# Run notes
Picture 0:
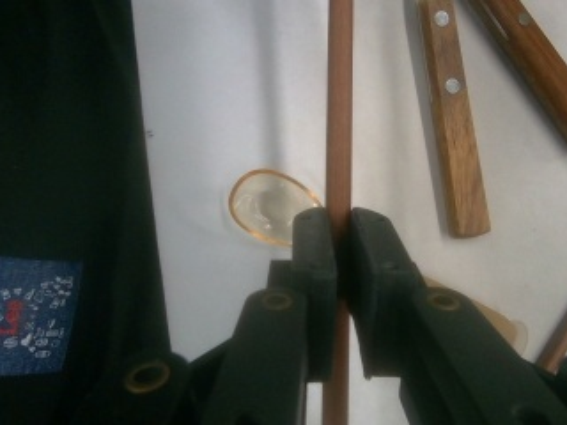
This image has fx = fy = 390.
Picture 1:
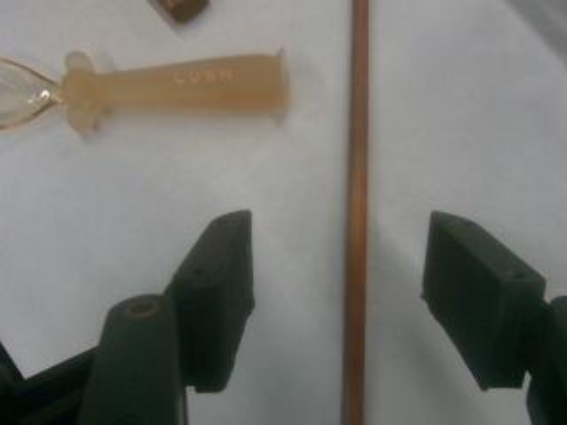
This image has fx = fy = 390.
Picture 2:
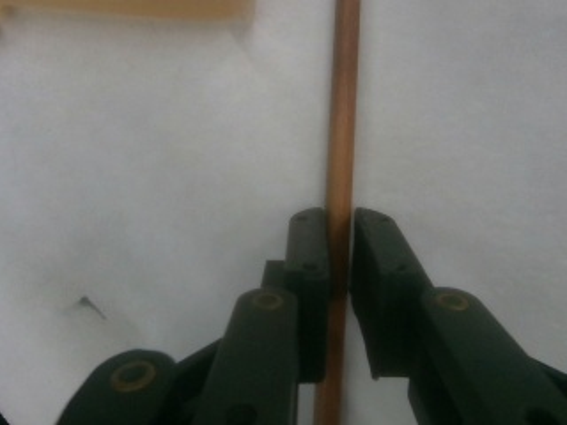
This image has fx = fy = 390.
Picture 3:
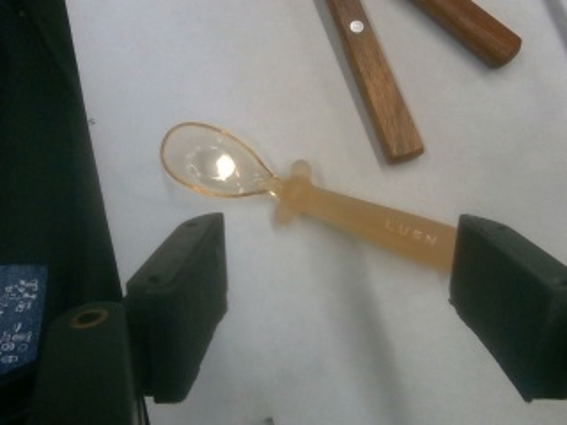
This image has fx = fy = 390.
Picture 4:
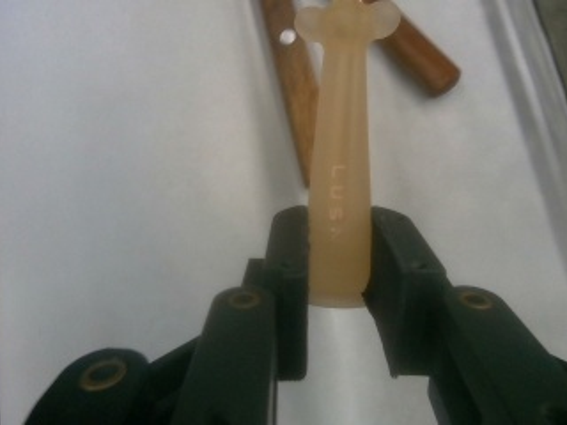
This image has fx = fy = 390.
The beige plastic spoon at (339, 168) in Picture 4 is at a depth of 3.2 inches.
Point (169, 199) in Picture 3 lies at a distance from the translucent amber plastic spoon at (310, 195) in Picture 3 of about 2.4 inches.
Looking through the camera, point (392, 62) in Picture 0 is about 6.3 inches away.
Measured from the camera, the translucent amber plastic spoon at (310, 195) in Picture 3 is 6.0 inches away.
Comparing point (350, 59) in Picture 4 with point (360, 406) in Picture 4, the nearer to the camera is point (350, 59) in Picture 4.
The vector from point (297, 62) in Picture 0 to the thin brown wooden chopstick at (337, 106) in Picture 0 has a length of 3.2 inches.
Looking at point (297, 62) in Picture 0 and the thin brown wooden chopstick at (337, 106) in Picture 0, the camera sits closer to the thin brown wooden chopstick at (337, 106) in Picture 0.
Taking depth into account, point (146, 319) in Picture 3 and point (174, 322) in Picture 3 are 0.2 inches apart.
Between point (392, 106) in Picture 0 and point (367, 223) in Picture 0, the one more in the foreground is point (367, 223) in Picture 0.
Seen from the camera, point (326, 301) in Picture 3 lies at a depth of 6.1 inches.
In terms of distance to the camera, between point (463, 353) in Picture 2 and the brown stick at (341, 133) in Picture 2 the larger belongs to the brown stick at (341, 133) in Picture 2.
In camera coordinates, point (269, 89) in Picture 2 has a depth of 4.2 inches.
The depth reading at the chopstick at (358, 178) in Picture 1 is 5.2 inches.
